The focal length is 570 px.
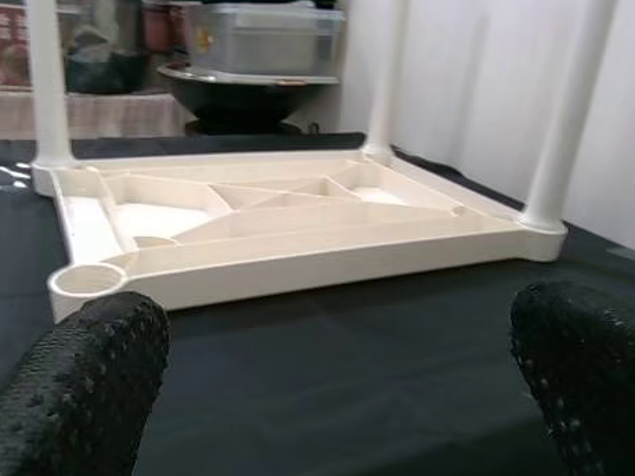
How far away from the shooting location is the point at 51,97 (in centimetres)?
59.7

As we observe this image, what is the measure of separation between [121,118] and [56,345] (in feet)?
4.23

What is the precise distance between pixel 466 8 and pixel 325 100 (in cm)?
40.0

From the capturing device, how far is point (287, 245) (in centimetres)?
49.7

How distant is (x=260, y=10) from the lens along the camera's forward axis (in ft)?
3.37

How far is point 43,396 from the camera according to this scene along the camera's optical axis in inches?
2.48

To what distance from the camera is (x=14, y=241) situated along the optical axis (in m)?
0.51

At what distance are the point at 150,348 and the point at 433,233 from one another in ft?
1.65

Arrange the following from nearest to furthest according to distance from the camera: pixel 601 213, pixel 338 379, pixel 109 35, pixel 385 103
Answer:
1. pixel 338 379
2. pixel 601 213
3. pixel 385 103
4. pixel 109 35

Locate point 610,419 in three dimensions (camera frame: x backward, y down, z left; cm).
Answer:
(-7.4, 2.4, -3.8)

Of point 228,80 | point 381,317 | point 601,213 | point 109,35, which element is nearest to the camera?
point 381,317

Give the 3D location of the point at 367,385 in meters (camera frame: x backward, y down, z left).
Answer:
(-0.355, 0.093, -0.031)

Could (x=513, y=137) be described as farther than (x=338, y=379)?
Yes

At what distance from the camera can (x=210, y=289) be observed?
16.65 inches

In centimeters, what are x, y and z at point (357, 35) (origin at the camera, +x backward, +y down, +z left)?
(-106.3, -37.2, -7.3)

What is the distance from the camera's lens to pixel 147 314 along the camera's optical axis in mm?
93

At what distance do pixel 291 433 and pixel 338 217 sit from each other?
32.3cm

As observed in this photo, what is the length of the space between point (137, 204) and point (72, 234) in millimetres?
161

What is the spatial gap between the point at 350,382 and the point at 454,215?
295 millimetres

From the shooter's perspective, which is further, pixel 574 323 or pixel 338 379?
pixel 338 379

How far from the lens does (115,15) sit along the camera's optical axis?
1.23 meters

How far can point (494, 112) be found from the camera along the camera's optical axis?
31.56 inches

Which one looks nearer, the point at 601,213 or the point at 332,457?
the point at 332,457
